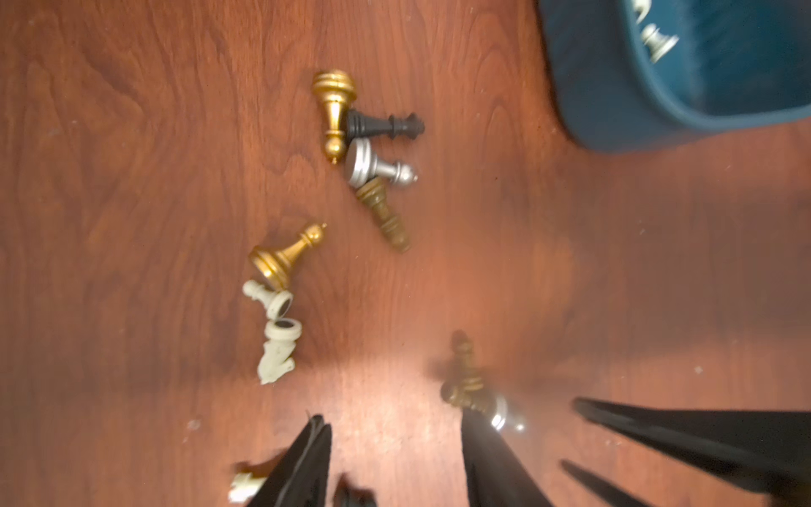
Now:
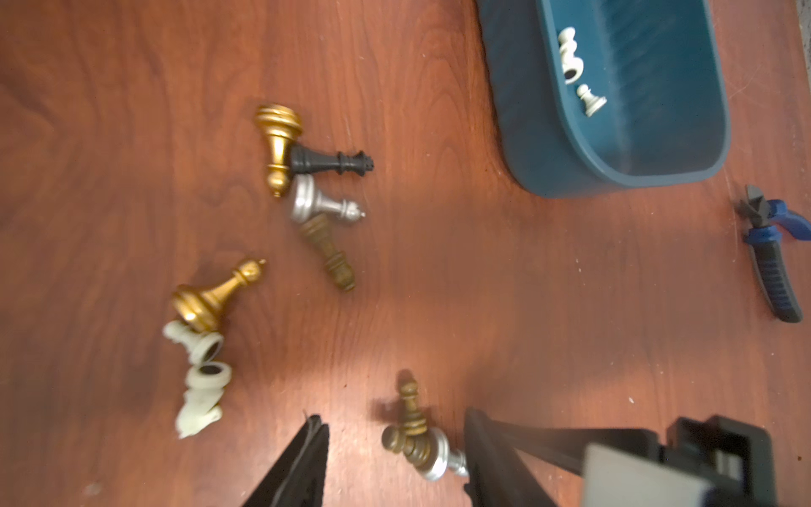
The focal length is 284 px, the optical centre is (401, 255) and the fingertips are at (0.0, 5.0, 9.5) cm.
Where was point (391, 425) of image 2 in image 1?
[449, 381]
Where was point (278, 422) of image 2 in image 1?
[343, 376]
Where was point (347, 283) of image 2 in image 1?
[403, 245]
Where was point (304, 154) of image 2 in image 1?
[360, 118]
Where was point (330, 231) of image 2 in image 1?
[385, 195]
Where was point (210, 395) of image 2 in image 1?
[285, 347]
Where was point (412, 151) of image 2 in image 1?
[461, 112]
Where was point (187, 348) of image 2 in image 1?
[264, 304]
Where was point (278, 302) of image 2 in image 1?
[339, 264]
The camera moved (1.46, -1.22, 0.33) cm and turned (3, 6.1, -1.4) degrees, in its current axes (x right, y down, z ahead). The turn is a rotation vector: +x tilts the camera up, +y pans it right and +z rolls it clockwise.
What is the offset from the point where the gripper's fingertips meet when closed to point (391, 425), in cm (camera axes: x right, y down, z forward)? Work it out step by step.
In image 1: (449, 381)
Lens distortion: small, but non-square pixels can throw off triangulation
Estimated depth ~ 17.1 cm
Right of the camera ~ -0.6 cm
Down from the camera ~ 9.6 cm
Offset = (right, down, depth) - fingertips = (-0.6, 9.6, 17.1) - (0.0, 5.0, 9.5) = (-0.6, 4.6, 7.6) cm
Would the fingertips close on that exact spot? no
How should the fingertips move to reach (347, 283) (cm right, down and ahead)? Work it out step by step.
In image 1: (403, 245)
Lens distortion: small
With the camera's turn undone = (403, 245) rotated by (-3, -6.1, 1.4) degrees = (373, 260)
Parallax in x = 373 - 347 = 26 px
Pixels from centre = 373 - 401 = -28 px
Depth = (focal length * move right - pixels from centre * move ahead) / parallax = (284 * 1.46 - (-28) * 0.33) / 26 = (414.64 - (-9.24)) / 26 = 423.88 / 26 = 16.3 cm
Right of the camera = (x - centre x) * depth / focal length = (347 - 401) * 16.3 / 284 = -3.1 cm
Down from the camera = (y - centre y) * depth / focal length = (283 - 255) * 16.3 / 284 = 1.6 cm
Offset = (right, down, depth) - fingertips = (-3.1, 1.6, 16.3) - (0.0, 5.0, 9.5) = (-3.1, -3.4, 6.8) cm
Would the fingertips close on that exact spot? no
